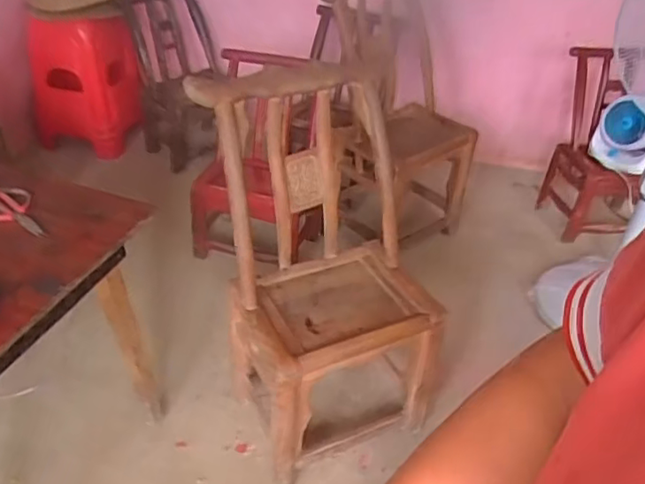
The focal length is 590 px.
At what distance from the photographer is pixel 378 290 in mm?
1390

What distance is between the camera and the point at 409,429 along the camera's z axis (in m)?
1.52

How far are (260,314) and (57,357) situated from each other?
0.82 meters

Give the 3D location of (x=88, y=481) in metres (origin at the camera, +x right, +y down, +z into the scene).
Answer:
(-0.558, 0.573, 1.401)

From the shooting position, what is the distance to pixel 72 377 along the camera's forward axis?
1.67m

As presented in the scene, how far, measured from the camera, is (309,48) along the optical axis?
211.7 cm

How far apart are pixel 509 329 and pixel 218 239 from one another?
1029 millimetres

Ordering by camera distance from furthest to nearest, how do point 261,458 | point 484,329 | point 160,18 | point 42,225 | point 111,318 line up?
1. point 160,18
2. point 484,329
3. point 261,458
4. point 111,318
5. point 42,225

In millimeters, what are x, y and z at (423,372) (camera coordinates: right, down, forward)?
(239, 310, 1406)

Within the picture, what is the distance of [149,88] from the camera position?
2339 mm

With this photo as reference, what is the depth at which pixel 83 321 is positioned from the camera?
1.85 metres

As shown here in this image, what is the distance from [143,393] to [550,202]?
172.3 cm

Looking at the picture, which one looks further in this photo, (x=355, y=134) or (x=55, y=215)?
(x=355, y=134)

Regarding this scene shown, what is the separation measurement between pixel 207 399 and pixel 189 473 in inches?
7.92

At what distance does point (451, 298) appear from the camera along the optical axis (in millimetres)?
2057

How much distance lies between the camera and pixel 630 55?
2168mm

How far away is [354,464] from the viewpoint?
1.49m

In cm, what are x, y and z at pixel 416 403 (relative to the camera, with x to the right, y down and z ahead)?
(23.1, 39.6, 146.2)

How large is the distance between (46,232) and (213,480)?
72.4 centimetres

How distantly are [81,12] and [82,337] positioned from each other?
111.5cm

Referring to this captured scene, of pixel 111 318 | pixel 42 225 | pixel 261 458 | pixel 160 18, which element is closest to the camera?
pixel 42 225

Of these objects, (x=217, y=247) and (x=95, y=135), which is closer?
(x=217, y=247)

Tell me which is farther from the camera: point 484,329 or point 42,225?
point 484,329
